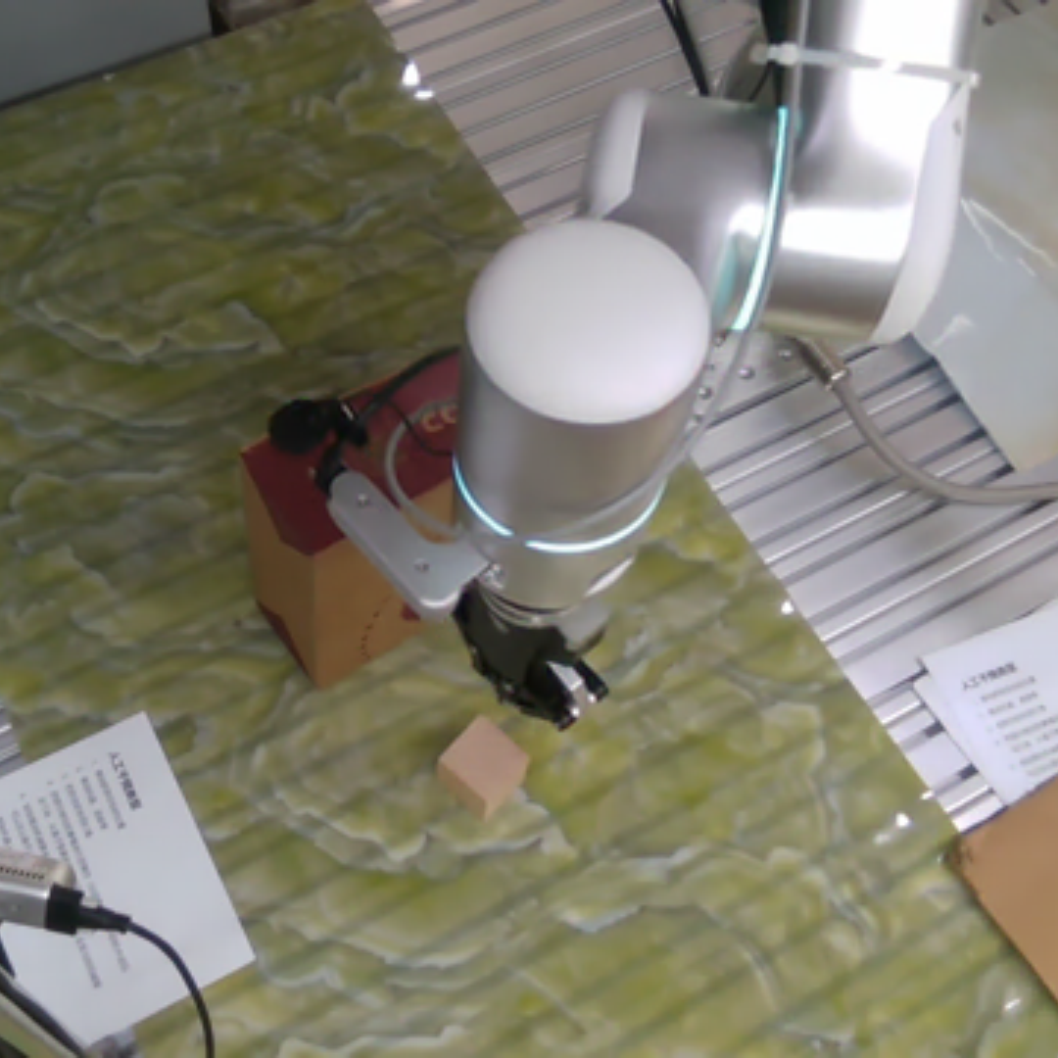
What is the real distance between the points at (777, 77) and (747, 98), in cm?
3.4
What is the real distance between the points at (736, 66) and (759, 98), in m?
0.04
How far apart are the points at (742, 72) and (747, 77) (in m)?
0.01
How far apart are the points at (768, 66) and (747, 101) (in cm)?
3.5
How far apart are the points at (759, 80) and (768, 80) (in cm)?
0.9
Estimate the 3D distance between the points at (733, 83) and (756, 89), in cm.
3.0
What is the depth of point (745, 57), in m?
1.02
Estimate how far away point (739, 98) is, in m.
1.02
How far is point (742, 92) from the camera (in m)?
1.01
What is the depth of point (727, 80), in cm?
103.5
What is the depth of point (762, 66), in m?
0.99
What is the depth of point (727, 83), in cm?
103.4
